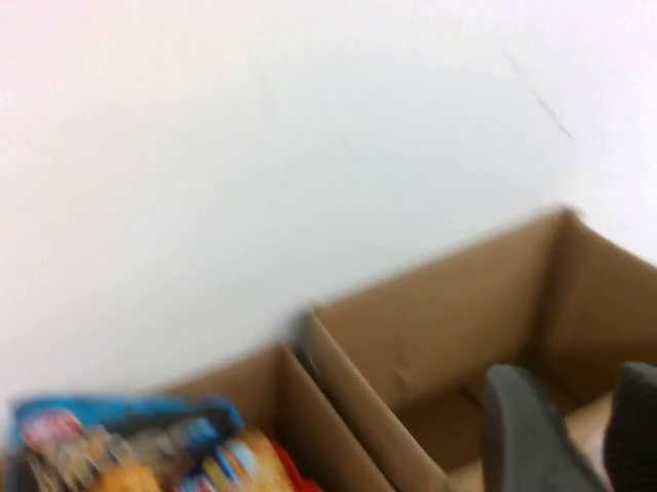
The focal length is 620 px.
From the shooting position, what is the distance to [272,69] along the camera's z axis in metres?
0.37

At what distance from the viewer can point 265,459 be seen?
0.45 m

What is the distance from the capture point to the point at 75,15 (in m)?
0.31

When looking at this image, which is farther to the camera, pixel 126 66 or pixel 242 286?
pixel 242 286

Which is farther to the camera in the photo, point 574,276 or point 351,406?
point 574,276

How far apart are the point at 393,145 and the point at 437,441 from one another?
0.29 m

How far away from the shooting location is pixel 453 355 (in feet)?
1.95

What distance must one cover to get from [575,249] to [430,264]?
0.16 metres

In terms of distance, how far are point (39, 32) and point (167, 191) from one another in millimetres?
111

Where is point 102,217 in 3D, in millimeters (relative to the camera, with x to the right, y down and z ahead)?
(-133, -22, 372)

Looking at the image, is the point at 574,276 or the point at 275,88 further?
the point at 574,276

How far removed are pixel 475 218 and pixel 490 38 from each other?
152mm

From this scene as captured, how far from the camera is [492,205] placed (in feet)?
1.72

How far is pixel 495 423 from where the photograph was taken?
0.09m

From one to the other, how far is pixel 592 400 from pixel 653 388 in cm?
55.8

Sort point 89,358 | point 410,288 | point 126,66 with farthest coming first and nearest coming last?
1. point 410,288
2. point 89,358
3. point 126,66

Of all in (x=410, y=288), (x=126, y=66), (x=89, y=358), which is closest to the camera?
(x=126, y=66)

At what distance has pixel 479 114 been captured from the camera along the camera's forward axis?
46.4 cm

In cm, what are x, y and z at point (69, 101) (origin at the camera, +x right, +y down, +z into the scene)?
(-13.5, -8.1, 33.0)

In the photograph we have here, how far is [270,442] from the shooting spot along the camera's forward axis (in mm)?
462

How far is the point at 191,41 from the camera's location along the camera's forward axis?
0.34 metres

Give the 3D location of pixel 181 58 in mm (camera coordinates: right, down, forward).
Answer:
(-79, -108, 344)

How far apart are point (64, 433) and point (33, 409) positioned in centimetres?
2.7
